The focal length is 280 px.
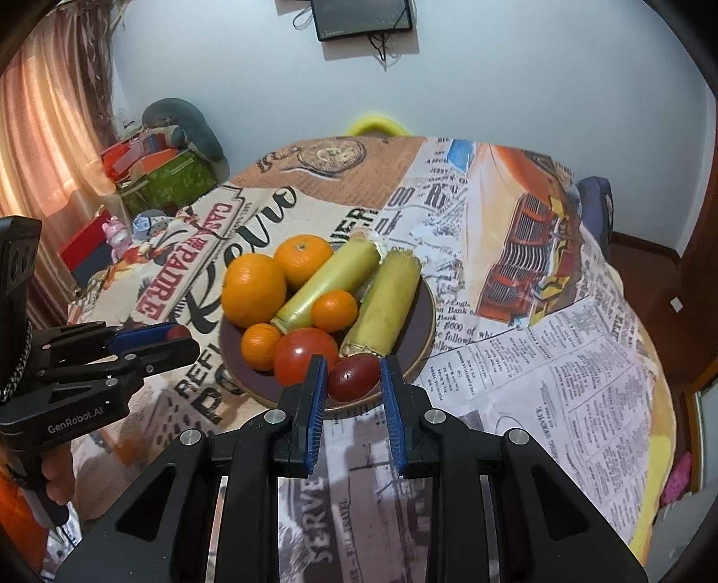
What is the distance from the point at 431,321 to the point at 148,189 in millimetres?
1520

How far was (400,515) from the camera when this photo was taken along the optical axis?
0.133m

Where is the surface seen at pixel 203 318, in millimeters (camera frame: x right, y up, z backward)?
(-161, -23, -272)

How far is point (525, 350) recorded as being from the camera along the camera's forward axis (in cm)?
19.5

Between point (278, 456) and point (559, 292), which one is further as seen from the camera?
point (559, 292)

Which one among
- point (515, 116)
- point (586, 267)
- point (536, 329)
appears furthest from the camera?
point (515, 116)

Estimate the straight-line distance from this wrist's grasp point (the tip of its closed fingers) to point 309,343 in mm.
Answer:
60

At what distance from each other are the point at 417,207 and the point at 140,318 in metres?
0.393

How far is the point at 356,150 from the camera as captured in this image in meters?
0.500

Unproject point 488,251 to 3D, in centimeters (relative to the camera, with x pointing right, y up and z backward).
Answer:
(15.5, 5.1, -28.3)

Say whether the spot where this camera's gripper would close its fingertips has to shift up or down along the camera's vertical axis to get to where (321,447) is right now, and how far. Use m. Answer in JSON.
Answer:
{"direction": "down", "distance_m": 0.068}

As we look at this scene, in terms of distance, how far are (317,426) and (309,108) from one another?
4.561 ft

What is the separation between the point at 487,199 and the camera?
0.340 m

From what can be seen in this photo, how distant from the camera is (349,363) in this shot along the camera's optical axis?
121mm

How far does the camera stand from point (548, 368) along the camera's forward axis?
17.6cm

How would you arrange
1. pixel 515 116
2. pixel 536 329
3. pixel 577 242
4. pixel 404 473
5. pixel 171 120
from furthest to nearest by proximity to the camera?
1. pixel 171 120
2. pixel 515 116
3. pixel 577 242
4. pixel 536 329
5. pixel 404 473

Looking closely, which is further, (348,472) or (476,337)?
(476,337)

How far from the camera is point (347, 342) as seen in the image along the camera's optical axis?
19.3 centimetres

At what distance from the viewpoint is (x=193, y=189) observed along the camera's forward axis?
1301 mm

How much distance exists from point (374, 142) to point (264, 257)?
0.428 m

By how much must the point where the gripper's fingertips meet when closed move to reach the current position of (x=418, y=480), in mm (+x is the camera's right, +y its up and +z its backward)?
(43, -82, -19)

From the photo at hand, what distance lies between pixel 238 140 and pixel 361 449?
1.594 metres

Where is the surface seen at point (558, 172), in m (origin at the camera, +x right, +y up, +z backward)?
(0.421, 0.253, -0.401)

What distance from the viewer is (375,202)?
15.47 inches

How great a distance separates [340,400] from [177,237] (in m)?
0.408

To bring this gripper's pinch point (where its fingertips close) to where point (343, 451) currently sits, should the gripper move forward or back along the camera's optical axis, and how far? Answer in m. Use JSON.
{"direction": "forward", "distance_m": 0.039}
